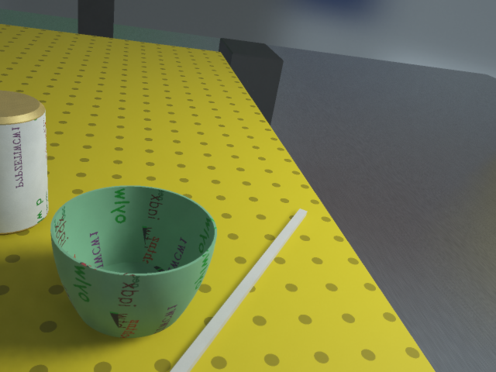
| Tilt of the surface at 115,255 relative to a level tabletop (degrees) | 68 |
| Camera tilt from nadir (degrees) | 63 |
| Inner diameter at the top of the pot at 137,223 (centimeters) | 11.2 |
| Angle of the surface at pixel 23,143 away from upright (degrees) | 0 |
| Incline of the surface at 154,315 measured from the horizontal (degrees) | 75 |
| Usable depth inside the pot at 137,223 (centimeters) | 6.6 |
